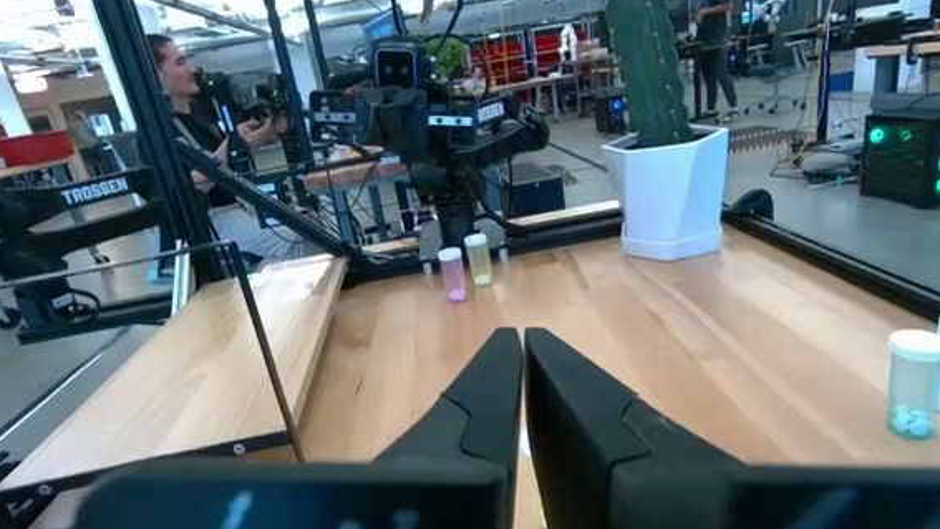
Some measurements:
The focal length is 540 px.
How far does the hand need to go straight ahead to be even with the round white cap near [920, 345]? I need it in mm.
174 mm in the pointing direction.
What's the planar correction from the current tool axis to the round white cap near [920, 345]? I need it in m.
The gripper should go 0.249 m to the right and 0.096 m down.
